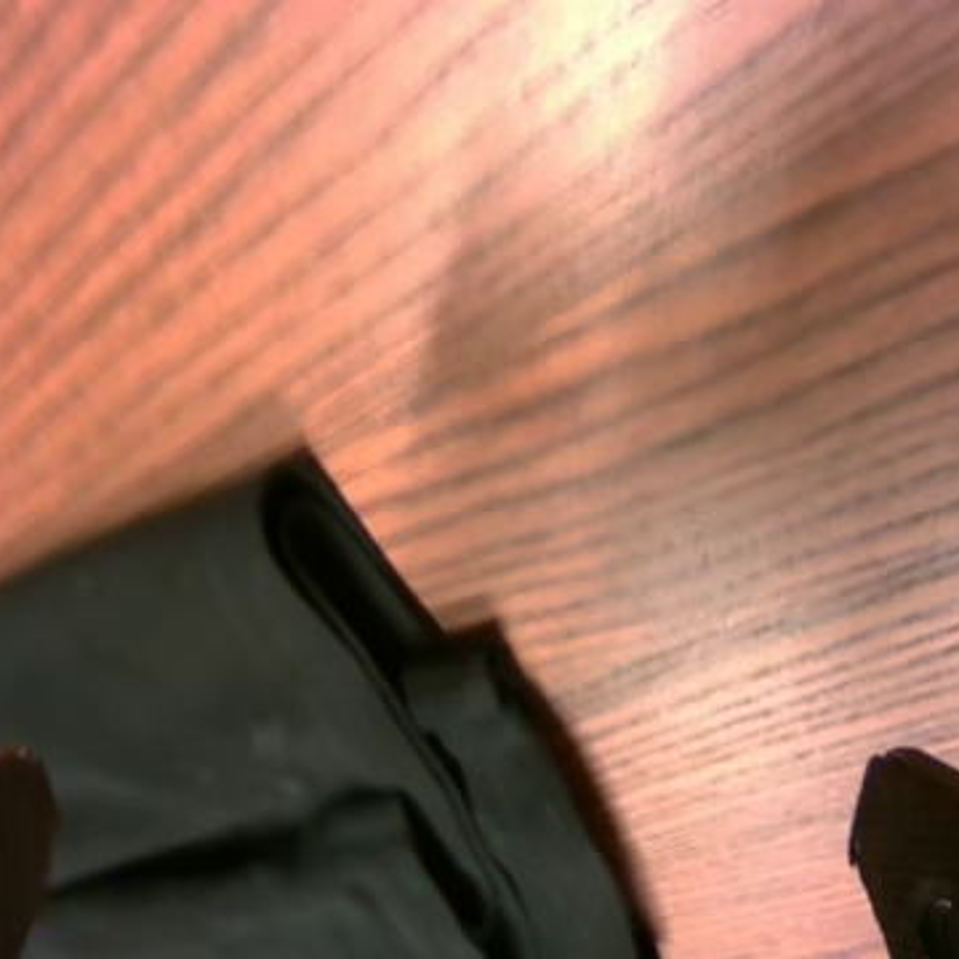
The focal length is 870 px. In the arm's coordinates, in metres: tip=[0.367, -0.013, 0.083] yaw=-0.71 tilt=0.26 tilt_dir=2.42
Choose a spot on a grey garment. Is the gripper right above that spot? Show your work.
Grey garment: pixel (185, 661)
Spot straight below the gripper: (571, 468)
Gap right in the image ≈ -0.095 m
Gap up in the image ≈ -0.064 m
Image right, in the arm's axes = (cos(yaw), sin(yaw)) = (cos(-0.71), sin(-0.71)) = (0.758, -0.652)
Image up, in the arm's axes = (-sin(yaw), cos(yaw)) = (0.652, 0.758)
Move = gap right * image right + gap up * image up = -0.095 * (0.758, -0.652) + (-0.064) * (0.652, 0.758) = (-0.114, 0.013) m
Goal = tip + move = (0.367, -0.013) + (-0.114, 0.013) = (0.253, 0.000) m
Distance to move = sqrt((-0.114)^2 + 0.013^2) = 0.115 m
Lined up (within 0.02 m)? 0.115 >= 0.02, so no
